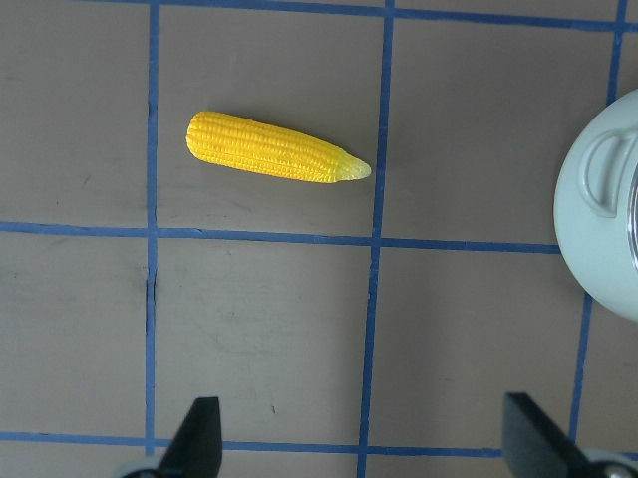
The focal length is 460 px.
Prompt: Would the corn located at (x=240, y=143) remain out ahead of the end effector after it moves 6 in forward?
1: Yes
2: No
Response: 1

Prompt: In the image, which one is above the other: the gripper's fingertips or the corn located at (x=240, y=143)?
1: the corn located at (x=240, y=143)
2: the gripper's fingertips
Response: 1

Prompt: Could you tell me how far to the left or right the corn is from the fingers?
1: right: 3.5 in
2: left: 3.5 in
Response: 2

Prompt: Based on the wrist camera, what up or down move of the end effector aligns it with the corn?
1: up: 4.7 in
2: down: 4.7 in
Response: 1

